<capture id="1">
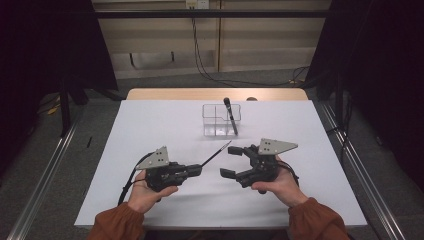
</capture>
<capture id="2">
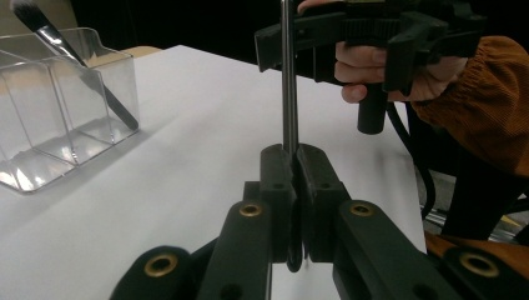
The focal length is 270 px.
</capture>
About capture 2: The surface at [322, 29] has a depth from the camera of 8 inches.
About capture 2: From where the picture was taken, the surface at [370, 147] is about 14 inches away.
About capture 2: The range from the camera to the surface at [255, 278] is 2 inches.
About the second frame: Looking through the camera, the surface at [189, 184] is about 10 inches away.
